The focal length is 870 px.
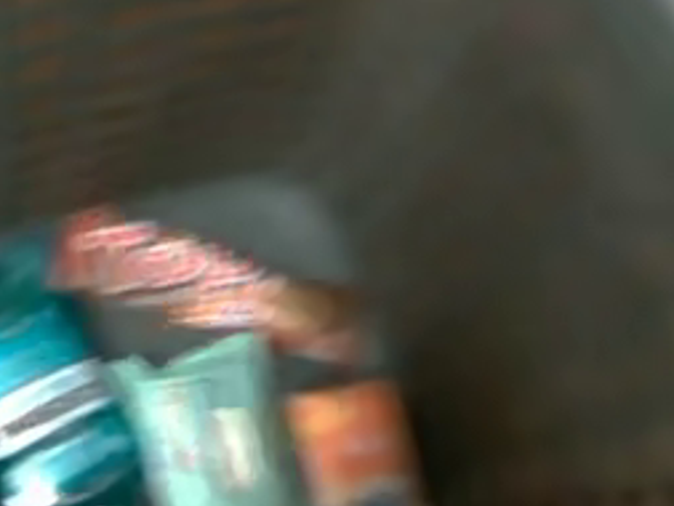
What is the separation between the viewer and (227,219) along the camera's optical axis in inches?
19.95

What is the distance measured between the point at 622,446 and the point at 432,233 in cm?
15.3

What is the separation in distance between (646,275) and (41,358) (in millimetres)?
272

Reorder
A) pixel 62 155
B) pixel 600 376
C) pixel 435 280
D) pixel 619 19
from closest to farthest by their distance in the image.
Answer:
1. pixel 619 19
2. pixel 600 376
3. pixel 62 155
4. pixel 435 280

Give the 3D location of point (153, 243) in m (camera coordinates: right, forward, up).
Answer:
(-0.101, 0.466, 0.005)

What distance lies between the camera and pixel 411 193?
0.469m

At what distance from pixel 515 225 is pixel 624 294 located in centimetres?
7.0

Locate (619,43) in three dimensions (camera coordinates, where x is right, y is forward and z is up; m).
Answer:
(0.102, 0.329, 0.076)

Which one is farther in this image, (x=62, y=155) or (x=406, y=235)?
(x=406, y=235)

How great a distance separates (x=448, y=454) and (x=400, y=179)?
14.9cm

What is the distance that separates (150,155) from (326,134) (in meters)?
0.103

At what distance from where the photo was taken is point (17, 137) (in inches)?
15.02

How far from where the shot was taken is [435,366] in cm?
47.6

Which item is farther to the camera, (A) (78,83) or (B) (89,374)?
(B) (89,374)

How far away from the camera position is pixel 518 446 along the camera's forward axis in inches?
16.39

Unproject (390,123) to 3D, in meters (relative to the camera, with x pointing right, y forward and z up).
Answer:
(0.026, 0.459, 0.067)

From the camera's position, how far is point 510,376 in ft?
1.374

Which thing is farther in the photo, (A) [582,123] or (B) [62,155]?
(B) [62,155]

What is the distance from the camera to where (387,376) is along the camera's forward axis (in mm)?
497

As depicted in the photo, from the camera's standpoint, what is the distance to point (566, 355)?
0.382 metres

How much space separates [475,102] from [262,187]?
0.162 meters

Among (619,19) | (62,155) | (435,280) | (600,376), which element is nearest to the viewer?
(619,19)

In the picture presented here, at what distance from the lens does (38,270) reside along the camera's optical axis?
44.9 centimetres
